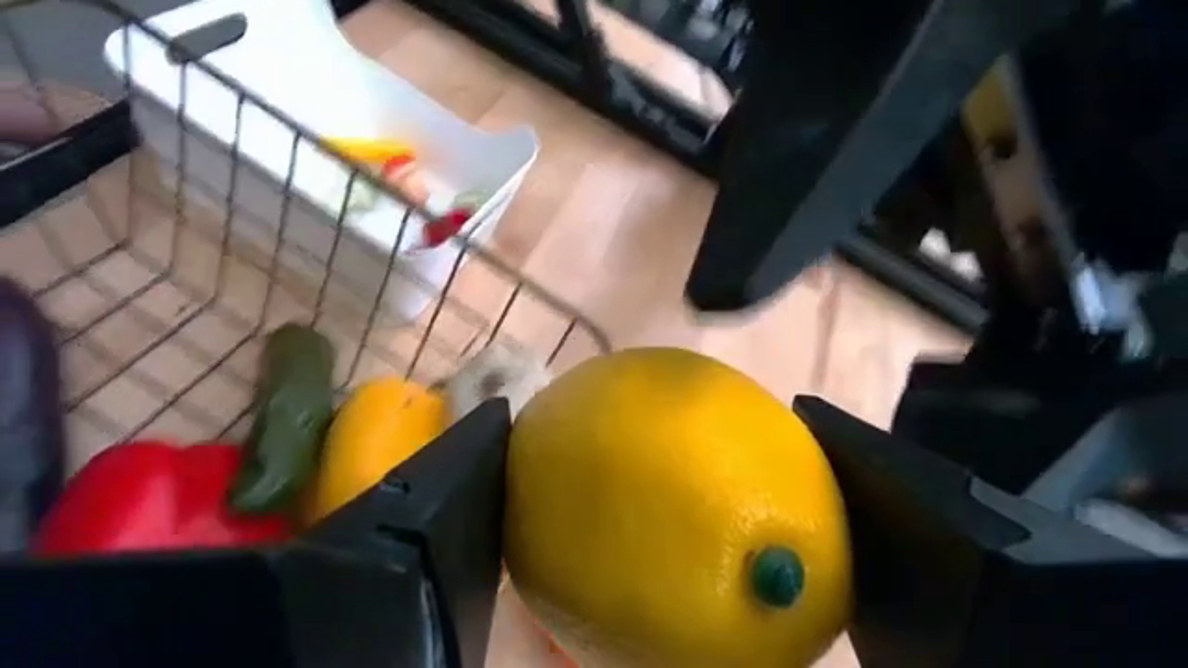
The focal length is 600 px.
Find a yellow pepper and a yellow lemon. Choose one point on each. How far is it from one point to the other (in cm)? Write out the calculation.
Yellow pepper: at (377, 442), depth ≈ 25.2 cm
Yellow lemon: at (672, 505), depth ≈ 7.3 cm
Gap in the image plane ≈ 10.3 cm
Depth gap = 25.2 - 7.3 = 17.9 cm
Straight-line distance = sqrt(gap in the image plane^2 + depth gap^2) = sqrt(10.3^2 + 17.9^2) = 20.7 cm
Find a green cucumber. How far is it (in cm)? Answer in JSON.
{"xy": [283, 412], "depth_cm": 24.4}
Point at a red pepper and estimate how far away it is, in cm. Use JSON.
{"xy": [140, 498], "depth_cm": 21.0}
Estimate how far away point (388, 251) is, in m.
0.292
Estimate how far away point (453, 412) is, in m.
0.257
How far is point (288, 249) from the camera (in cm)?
32.2
